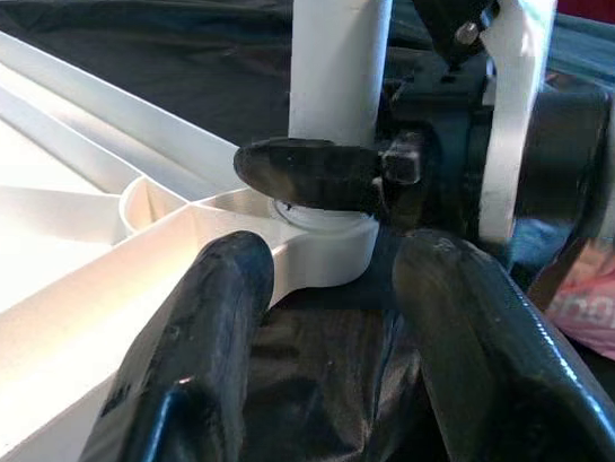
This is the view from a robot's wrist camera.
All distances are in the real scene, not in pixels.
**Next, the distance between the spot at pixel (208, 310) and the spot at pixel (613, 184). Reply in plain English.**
The distance from the spot at pixel (208, 310) to the spot at pixel (613, 184) is 123 millimeters.

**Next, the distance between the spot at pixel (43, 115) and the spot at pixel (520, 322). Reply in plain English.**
The distance from the spot at pixel (43, 115) to the spot at pixel (520, 322) is 267 millimeters.

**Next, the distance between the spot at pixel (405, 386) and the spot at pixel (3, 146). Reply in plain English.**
The distance from the spot at pixel (405, 386) to the spot at pixel (3, 146) is 255 millimeters.

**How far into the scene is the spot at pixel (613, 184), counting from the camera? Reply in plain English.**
Measured from the camera, the spot at pixel (613, 184) is 132 millimeters away.

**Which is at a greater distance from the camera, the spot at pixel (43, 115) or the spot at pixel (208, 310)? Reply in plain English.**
Measured from the camera, the farther of the spot at pixel (43, 115) and the spot at pixel (208, 310) is the spot at pixel (43, 115).

